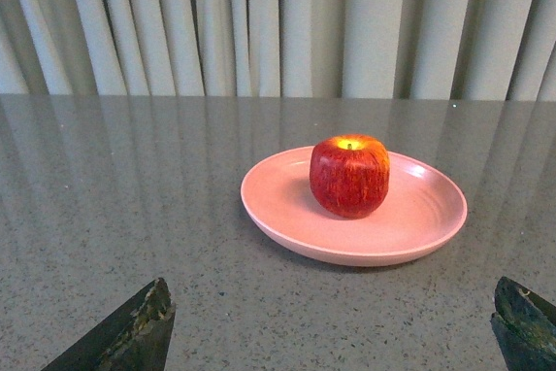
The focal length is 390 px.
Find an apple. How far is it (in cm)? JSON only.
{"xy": [350, 164], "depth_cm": 30.9}
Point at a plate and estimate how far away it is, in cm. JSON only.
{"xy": [421, 215], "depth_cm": 34.8}
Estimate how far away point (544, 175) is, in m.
0.446
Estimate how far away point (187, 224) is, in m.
0.342
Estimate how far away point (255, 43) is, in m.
0.669
